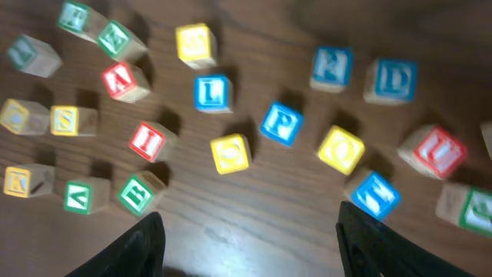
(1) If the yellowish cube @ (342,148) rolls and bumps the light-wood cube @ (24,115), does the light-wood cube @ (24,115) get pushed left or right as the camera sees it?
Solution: left
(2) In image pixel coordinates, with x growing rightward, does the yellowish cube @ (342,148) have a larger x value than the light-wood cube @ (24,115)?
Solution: yes
